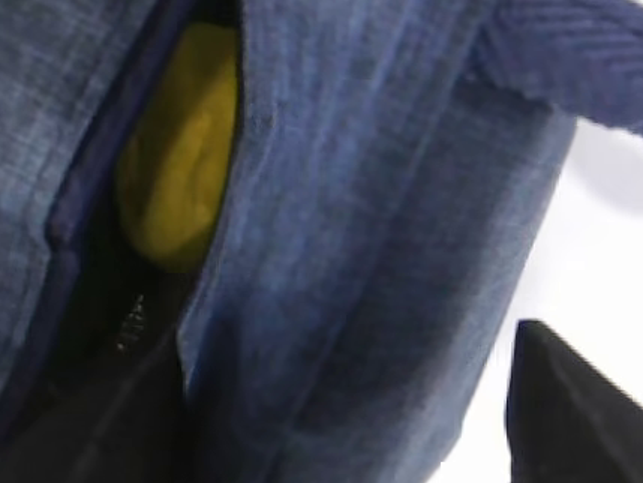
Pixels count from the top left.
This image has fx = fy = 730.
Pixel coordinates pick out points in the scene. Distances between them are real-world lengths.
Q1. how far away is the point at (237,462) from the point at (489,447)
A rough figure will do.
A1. about 18 centimetres

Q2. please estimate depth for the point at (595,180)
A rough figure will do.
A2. about 24 centimetres

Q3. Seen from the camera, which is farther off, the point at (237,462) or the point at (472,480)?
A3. the point at (472,480)

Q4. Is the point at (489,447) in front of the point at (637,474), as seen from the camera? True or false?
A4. false

